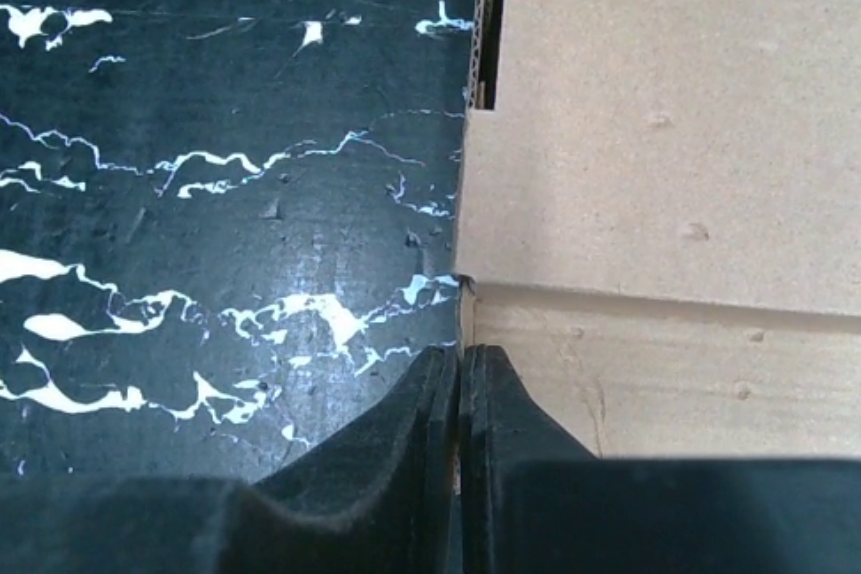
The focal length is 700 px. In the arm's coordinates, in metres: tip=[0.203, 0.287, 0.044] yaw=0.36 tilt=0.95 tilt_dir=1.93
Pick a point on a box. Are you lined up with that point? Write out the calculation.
Box: at (762, 116)
Going straight down, the gripper lands at: (459, 359)
Offset right in the picture ≈ 0.055 m
Offset up in the picture ≈ 0.044 m
Picture right, in the arm's axes = (cos(yaw), sin(yaw)) = (cos(0.36), sin(0.36)) = (0.936, 0.352)
Picture up, in the arm's axes = (-sin(yaw), cos(yaw)) = (-0.352, 0.936)
Move = offset right × picture right + offset up × picture up = 0.055 × (0.936, 0.352) + 0.044 × (-0.352, 0.936) = (0.036, 0.061) m
New position = tip + move = (0.203, 0.287) + (0.036, 0.061) = (0.239, 0.348) m
Distance to move = √(0.036² + 0.061²) = 0.071 m
Lined up (within 0.02 m)? 0.071 ≥ 0.02, so no
